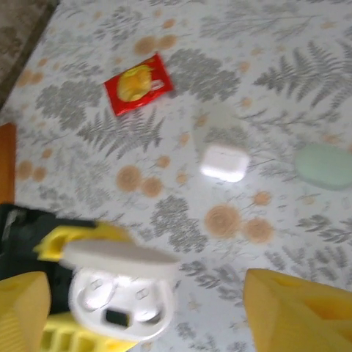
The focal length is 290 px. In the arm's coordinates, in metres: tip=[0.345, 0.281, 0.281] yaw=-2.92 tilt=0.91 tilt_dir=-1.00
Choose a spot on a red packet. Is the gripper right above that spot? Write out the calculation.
Red packet: at (137, 84)
Spot straight below the gripper: (241, 291)
Error right in the picture ≈ -0.109 m
Error up in the picture ≈ 0.303 m
Picture right, in the arm's axes = (cos(yaw), sin(yaw)) = (cos(-2.92), sin(-2.92)) = (-0.976, -0.220)
Picture up, in the arm's axes = (-sin(yaw), cos(yaw)) = (0.220, -0.976)
Move = error right × picture right + error up × picture up = -0.109 × (-0.976, -0.220) + 0.303 × (0.220, -0.976) = (0.173, -0.272) m
New position = tip + move = (0.345, 0.281) + (0.173, -0.272) = (0.518, 0.009) m
Distance to move = √(0.173² + (-0.272)²) = 0.322 m
Lined up (within 0.02 m)? 0.322 ≥ 0.02, so no
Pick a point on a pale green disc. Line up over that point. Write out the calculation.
Pale green disc: at (325, 166)
Spot straight below the gripper: (241, 291)
Error right in the picture ≈ 0.107 m
Error up in the picture ≈ 0.119 m
Picture right, in the arm's axes = (cos(yaw), sin(yaw)) = (cos(-2.92), sin(-2.92)) = (-0.976, -0.220)
Picture up, in the arm's axes = (-sin(yaw), cos(yaw)) = (0.220, -0.976)
Move = error right × picture right + error up × picture up = 0.107 × (-0.976, -0.220) + 0.119 × (0.220, -0.976) = (-0.078, -0.140) m
New position = tip + move = (0.345, 0.281) + (-0.078, -0.140) = (0.267, 0.141) m
Distance to move = √((-0.078)² + (-0.140)²) = 0.160 m
Lined up before moving (within 0.02 m)? 0.160 ≥ 0.02, so no
